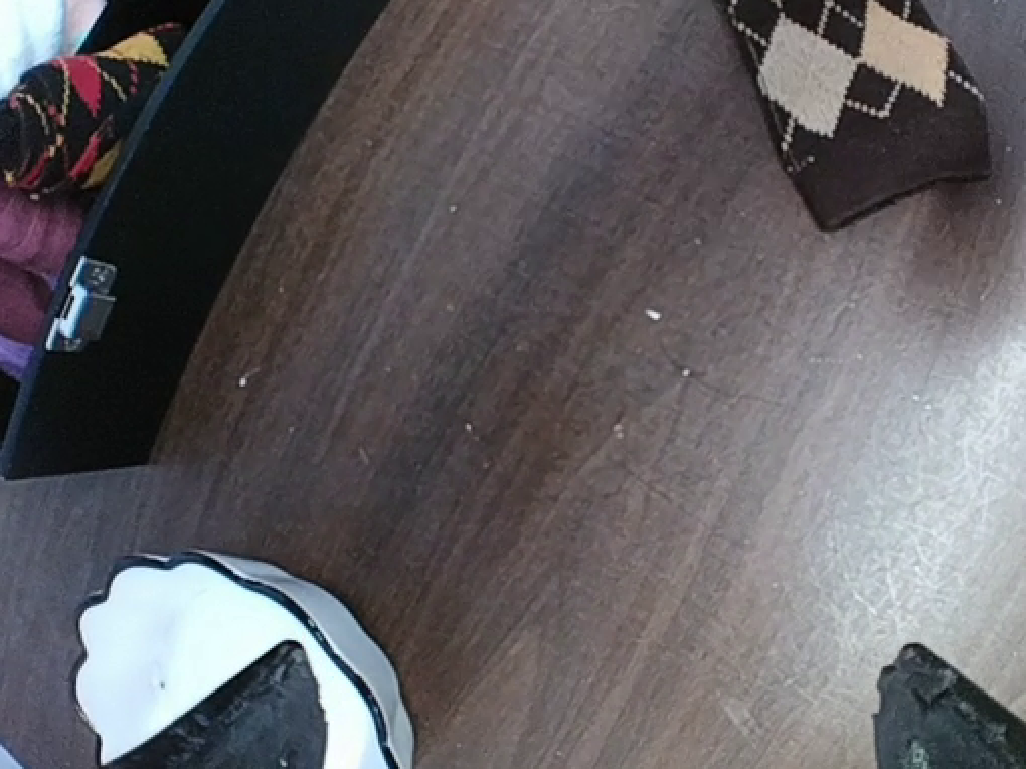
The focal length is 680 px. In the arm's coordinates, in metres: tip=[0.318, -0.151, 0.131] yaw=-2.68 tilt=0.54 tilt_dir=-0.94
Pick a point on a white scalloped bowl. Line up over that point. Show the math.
White scalloped bowl: at (172, 645)
Spot straight below the gripper: (638, 545)
Error right in the image ≈ -0.178 m
Error up in the image ≈ -0.053 m
Image right, in the arm's axes = (cos(yaw), sin(yaw)) = (cos(-2.68), sin(-2.68)) = (-0.895, -0.445)
Image up, in the arm's axes = (-sin(yaw), cos(yaw)) = (0.445, -0.895)
Move = error right · image right + error up · image up = -0.178 · (-0.895, -0.445) + (-0.053) · (0.445, -0.895) = (0.136, 0.127) m
Target = tip + move = (0.318, -0.151) + (0.136, 0.127) = (0.454, -0.024) m
Length of the move = √(0.136² + 0.127²) = 0.186 m
Already lined up (within 0.02 m)? 0.186 ≥ 0.02, so no
